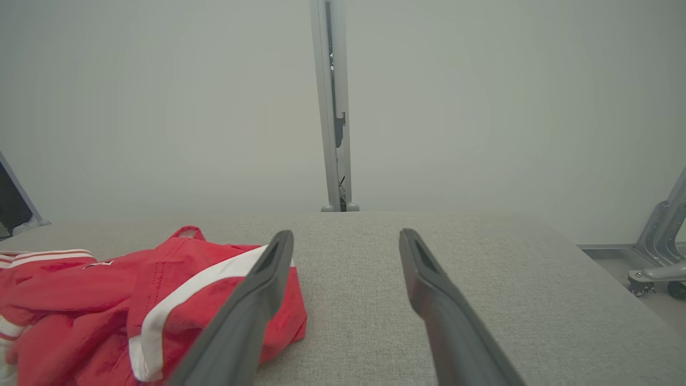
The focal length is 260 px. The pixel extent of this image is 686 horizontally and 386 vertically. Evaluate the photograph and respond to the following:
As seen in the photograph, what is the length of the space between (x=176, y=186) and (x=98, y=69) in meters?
0.34

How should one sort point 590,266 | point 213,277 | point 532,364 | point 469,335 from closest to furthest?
point 469,335
point 213,277
point 532,364
point 590,266

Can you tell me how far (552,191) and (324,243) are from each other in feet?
2.40

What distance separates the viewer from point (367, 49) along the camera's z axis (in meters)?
0.62

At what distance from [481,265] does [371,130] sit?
47.6 centimetres

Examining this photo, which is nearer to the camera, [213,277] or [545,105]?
[213,277]

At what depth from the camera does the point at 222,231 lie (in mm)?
436

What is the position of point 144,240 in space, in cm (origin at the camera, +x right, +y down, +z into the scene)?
(-32.3, 4.5, 42.1)

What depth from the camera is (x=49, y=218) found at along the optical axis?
81.6 centimetres

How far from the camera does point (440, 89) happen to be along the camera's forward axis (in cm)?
64.8

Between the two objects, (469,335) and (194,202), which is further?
(194,202)

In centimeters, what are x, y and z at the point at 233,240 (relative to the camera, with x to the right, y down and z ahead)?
(-16.9, 4.2, 40.4)

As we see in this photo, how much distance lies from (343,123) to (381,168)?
0.529ft

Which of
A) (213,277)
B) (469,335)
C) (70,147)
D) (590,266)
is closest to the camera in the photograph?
(469,335)

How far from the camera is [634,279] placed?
0.71 meters

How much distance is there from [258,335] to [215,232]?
407 millimetres

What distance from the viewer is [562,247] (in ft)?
1.23

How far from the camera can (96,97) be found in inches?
26.16

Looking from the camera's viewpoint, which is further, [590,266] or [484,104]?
[484,104]

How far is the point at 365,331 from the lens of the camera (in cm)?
25.4

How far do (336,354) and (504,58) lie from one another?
0.73m

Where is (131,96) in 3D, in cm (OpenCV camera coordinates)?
(-55.2, -30.4, 66.6)

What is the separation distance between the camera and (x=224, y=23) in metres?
0.60
